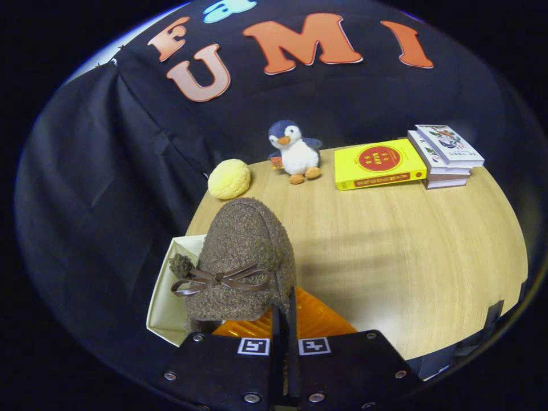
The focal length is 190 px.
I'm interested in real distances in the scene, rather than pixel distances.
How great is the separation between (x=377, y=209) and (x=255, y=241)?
1.306 feet

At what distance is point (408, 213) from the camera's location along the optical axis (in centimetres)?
38.0

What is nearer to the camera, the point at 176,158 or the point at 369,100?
the point at 369,100

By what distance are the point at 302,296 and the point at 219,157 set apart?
3.650 feet

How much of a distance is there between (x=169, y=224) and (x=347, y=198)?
1097mm

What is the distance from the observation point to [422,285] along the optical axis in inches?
10.17

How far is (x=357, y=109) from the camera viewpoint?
0.589 m

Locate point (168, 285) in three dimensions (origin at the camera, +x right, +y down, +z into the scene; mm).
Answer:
(-240, 199, 334)

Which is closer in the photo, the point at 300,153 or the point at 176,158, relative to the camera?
the point at 300,153

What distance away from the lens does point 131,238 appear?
2.589 ft

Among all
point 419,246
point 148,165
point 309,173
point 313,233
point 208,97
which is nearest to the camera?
point 419,246

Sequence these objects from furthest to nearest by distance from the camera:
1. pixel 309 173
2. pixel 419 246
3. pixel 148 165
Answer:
1. pixel 148 165
2. pixel 309 173
3. pixel 419 246

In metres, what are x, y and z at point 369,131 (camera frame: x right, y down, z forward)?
(0.383, -0.356, 0.641)

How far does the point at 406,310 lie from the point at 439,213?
0.282 meters

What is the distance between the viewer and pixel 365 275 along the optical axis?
333mm

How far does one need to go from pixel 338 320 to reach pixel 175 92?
1177 mm

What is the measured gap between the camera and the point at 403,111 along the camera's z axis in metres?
0.510

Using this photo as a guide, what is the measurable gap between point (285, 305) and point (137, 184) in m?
1.172

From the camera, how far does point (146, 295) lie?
29.02 inches

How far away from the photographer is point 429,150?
1.346 feet

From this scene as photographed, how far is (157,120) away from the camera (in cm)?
92.3

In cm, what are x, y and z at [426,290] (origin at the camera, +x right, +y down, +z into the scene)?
(31.0, 19.5, 24.6)
